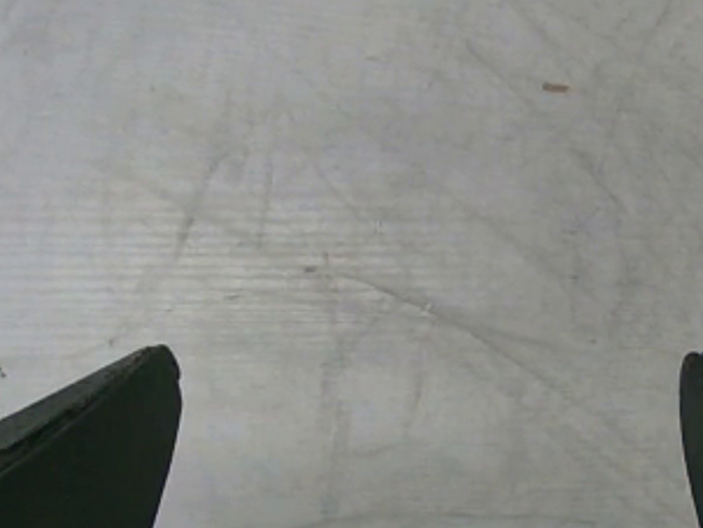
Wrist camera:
### So how far is the surface at (420, 108) from the surface at (608, 215)? Answer in a sentence.
The vector from the surface at (420, 108) to the surface at (608, 215) has a length of 9 cm.

### How far into the scene is the surface at (625, 380), counting from the camera? Answer in a sentence.
The camera sees the surface at (625, 380) at a depth of 35 cm.

### From the camera, how far is the surface at (117, 38)? Answer in a sentence.
In this image, the depth of the surface at (117, 38) is roughly 35 cm.

### Let me know the depth of the surface at (420, 108). Answer in a sentence.
The estimated depth of the surface at (420, 108) from the camera is 36 cm.

### What's the distance to the surface at (196, 380) from the camera position? Answer in a sentence.
The surface at (196, 380) appears at a camera distance of 34 cm.

### how far away is the surface at (627, 282) from the camera in this shot
Answer in a sentence.
The range from the camera to the surface at (627, 282) is 36 cm.

